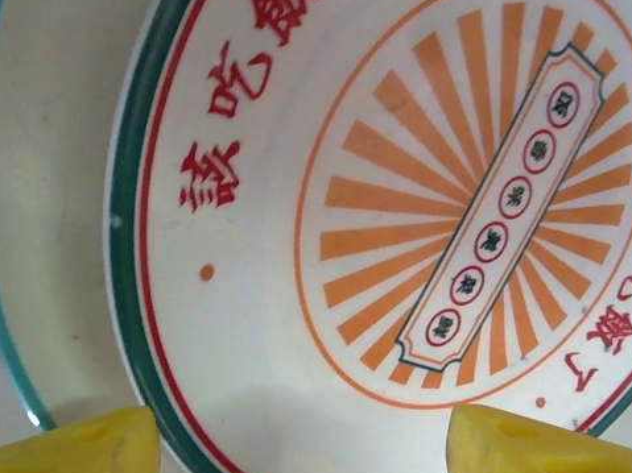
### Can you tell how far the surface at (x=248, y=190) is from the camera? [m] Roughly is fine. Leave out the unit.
0.10

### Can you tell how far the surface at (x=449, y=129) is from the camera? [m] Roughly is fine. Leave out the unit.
0.12

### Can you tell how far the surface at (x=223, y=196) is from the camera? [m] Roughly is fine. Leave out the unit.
0.10

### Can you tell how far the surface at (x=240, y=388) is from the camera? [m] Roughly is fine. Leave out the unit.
0.11

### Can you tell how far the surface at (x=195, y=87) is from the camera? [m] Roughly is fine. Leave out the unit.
0.09

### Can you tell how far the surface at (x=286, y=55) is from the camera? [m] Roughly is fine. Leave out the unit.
0.09

